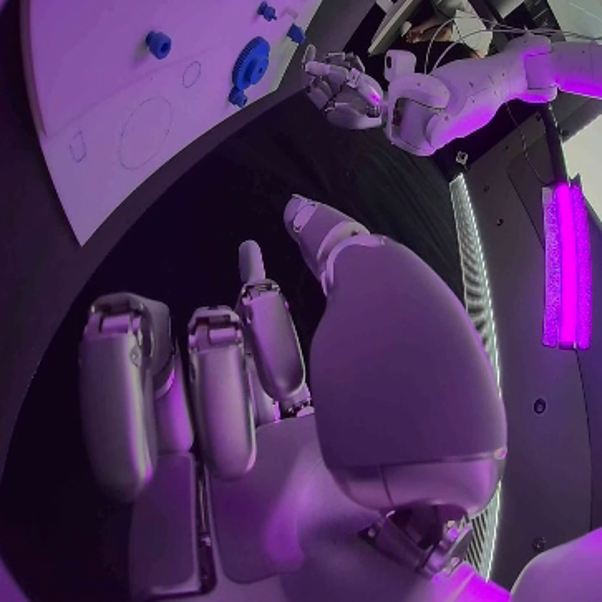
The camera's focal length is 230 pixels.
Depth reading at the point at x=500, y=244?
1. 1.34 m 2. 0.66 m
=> 1.
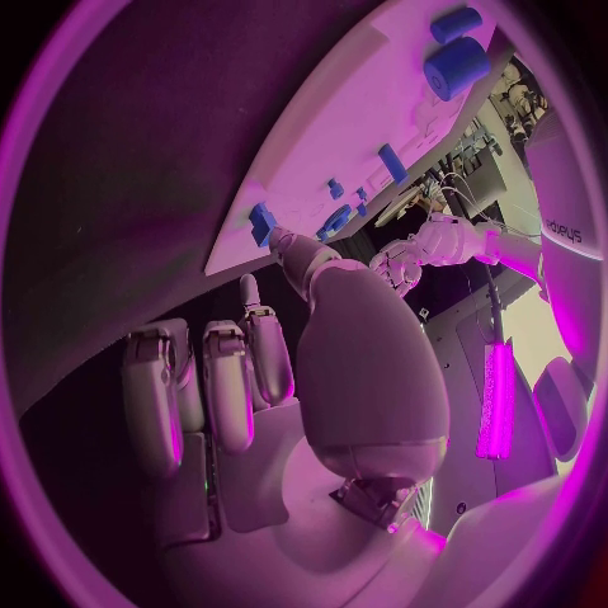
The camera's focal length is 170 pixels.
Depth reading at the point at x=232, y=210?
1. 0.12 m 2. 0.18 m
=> 1.
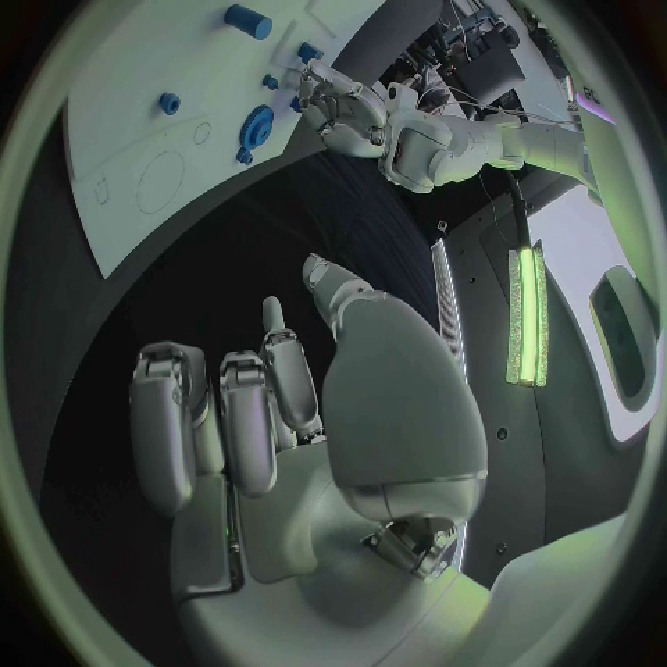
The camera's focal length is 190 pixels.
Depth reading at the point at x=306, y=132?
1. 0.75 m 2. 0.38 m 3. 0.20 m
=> 2.
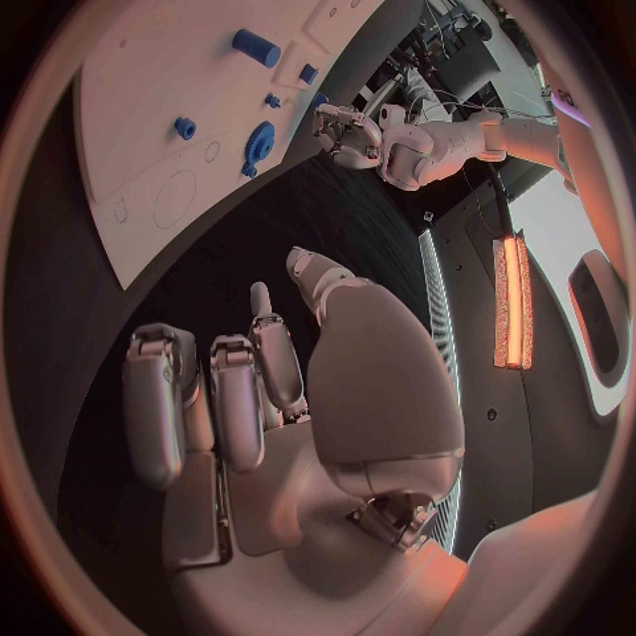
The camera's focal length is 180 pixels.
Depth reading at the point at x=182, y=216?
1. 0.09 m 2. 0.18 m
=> 2.
